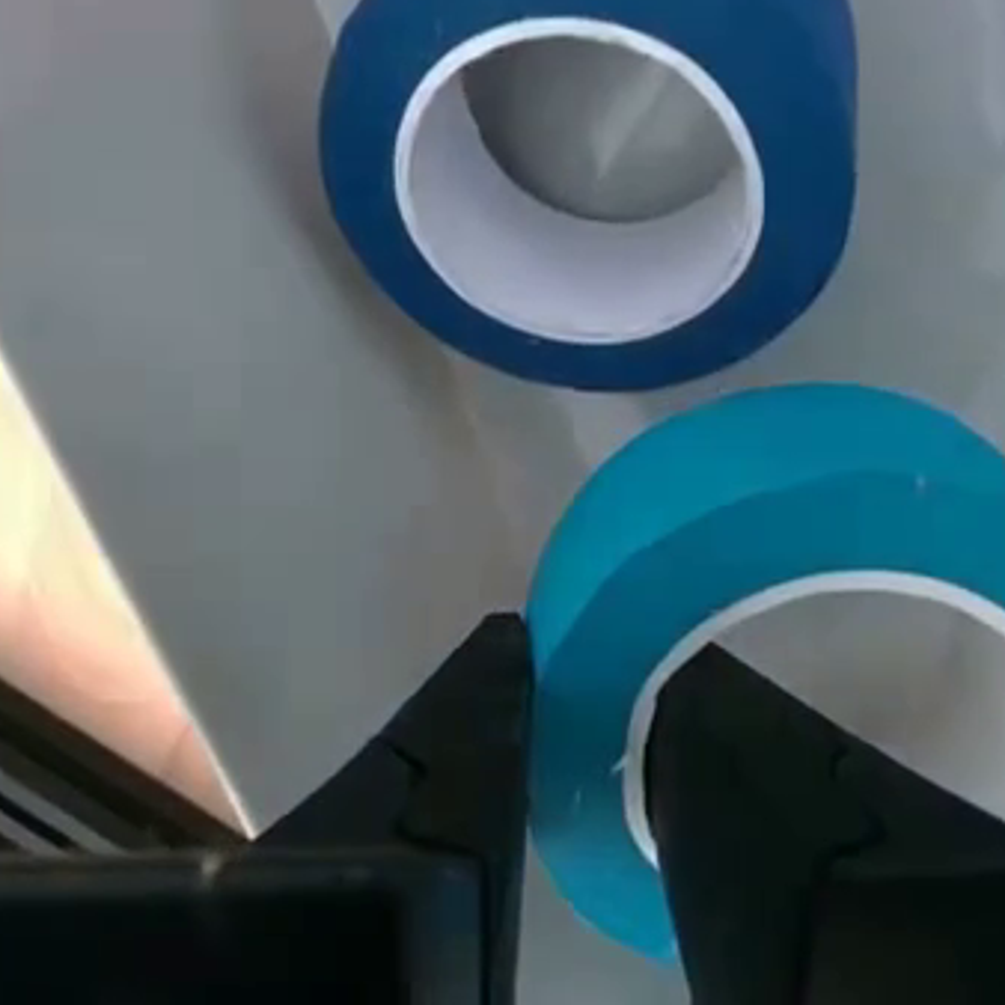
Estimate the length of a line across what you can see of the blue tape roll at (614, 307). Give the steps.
Actual size ≈ 5.9 cm
Edge pixels: (322, 162), (851, 162)
Size in the image = 851 - 322 = 529 px
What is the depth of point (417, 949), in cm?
3.7
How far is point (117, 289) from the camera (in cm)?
9.3
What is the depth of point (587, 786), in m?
0.093
